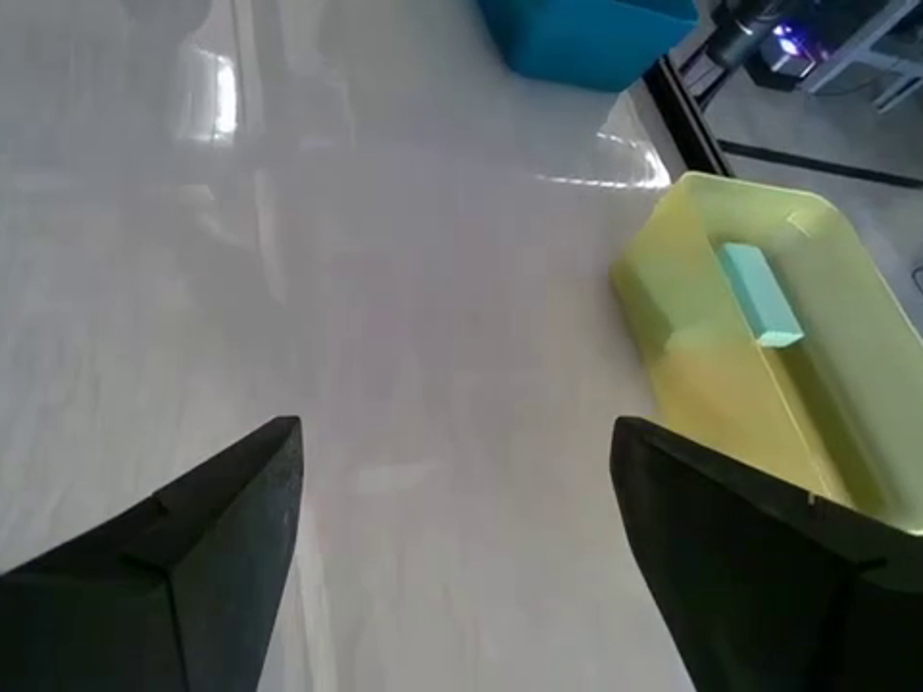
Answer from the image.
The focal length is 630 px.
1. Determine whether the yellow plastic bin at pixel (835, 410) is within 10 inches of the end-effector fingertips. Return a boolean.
False
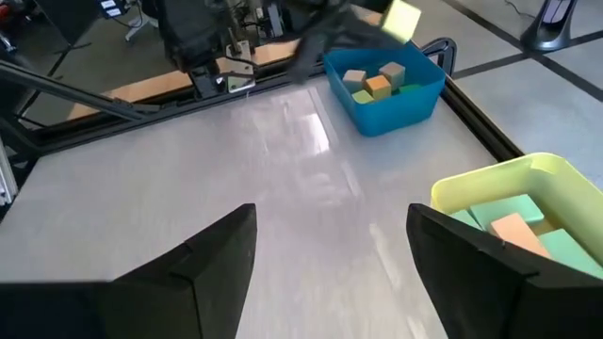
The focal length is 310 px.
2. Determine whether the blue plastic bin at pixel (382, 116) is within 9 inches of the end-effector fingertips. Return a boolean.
False
